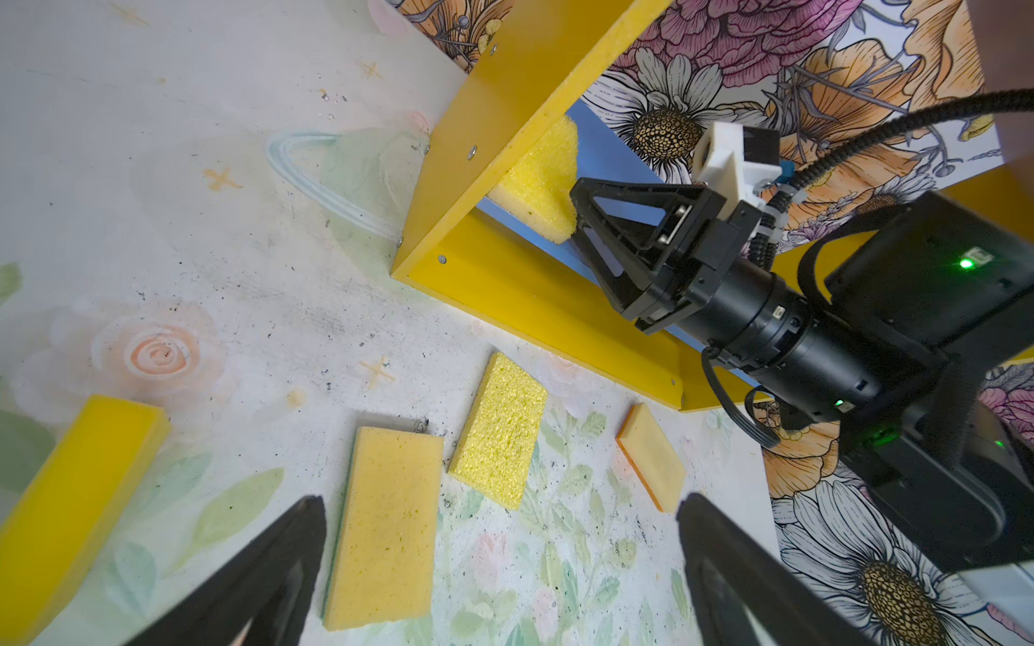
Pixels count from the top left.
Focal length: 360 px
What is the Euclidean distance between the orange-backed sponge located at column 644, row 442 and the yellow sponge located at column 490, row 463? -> roughly 24.8 cm
